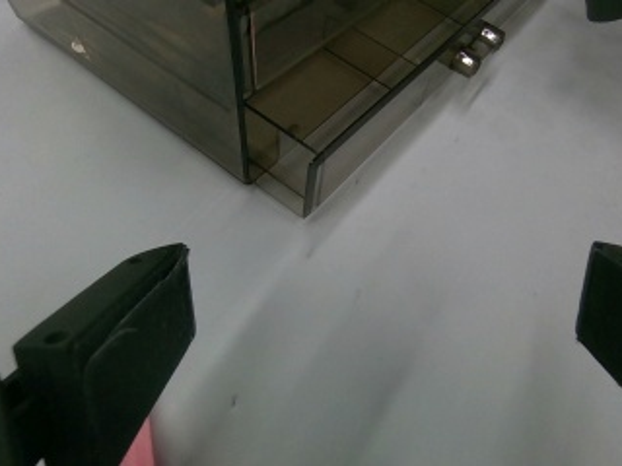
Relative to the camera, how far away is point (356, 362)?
131mm

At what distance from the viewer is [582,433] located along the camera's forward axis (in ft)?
0.41

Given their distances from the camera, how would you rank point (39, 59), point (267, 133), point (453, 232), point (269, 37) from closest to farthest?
point (269, 37) → point (267, 133) → point (453, 232) → point (39, 59)

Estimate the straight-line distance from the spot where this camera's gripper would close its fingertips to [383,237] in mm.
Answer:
44

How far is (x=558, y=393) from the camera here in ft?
0.43

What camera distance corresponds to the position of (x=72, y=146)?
0.531ft

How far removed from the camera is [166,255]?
0.08 meters

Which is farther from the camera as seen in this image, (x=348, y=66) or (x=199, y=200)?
(x=348, y=66)

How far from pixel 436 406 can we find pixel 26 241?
5.53 inches

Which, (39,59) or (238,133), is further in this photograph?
(39,59)

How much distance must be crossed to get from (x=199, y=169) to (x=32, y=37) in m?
0.10

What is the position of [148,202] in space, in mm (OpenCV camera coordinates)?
(-57, -11, 153)

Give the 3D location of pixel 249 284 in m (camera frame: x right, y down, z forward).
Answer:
(-0.020, 0.017, 0.141)

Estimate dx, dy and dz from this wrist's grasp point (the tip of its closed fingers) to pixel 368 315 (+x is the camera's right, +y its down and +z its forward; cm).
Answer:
(0.0, 2.1, 2.7)

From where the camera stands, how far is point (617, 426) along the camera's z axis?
4.98 inches

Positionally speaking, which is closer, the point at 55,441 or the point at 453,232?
the point at 55,441

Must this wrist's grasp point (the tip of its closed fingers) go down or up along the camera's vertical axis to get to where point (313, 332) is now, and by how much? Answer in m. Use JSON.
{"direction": "down", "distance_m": 0.026}

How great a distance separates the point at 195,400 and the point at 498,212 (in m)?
0.13

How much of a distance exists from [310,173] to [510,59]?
151mm

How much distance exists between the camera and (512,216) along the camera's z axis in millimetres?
163

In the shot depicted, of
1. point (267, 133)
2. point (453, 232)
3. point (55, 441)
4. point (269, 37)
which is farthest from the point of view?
point (453, 232)

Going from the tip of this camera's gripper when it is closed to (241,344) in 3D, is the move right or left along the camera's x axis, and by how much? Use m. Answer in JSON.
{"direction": "left", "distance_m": 0.040}

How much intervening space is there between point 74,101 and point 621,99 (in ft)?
0.84

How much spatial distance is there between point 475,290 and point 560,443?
5.3 centimetres

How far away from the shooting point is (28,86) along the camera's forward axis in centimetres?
17.4

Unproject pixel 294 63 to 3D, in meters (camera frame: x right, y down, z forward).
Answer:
(-0.005, -0.055, 0.136)

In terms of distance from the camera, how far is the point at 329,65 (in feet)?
0.63
